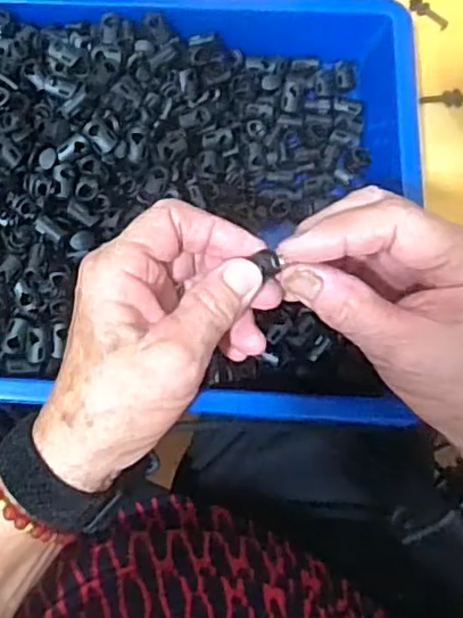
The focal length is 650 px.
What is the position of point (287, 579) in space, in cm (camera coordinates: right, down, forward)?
(2.9, 15.6, 41.6)

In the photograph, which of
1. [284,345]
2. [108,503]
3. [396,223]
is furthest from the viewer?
[284,345]

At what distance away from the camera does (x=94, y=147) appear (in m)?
0.35

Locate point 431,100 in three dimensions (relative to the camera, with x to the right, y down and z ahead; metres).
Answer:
(0.136, -0.146, 0.459)

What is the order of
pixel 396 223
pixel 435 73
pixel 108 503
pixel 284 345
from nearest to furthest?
1. pixel 396 223
2. pixel 108 503
3. pixel 284 345
4. pixel 435 73

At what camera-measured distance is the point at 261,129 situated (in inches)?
16.31

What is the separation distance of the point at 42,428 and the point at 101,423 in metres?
0.03

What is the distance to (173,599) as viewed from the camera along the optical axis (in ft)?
1.26

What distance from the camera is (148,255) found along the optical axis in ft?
0.95

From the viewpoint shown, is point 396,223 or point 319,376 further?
point 319,376

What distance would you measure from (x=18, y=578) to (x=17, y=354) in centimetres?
10.9

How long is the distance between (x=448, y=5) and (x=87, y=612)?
45.8cm

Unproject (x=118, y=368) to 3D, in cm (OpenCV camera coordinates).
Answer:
(-4.9, 2.4, 27.5)

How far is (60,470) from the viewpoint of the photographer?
0.28 m

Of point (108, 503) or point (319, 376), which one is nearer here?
point (108, 503)

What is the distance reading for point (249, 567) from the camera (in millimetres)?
415

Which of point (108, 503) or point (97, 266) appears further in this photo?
point (108, 503)

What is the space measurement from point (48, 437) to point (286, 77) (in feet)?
0.91

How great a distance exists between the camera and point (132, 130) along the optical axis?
1.185 ft

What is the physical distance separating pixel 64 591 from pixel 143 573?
49 mm

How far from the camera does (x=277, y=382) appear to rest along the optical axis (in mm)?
384

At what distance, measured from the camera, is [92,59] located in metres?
0.37

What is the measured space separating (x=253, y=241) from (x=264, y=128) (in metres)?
0.14
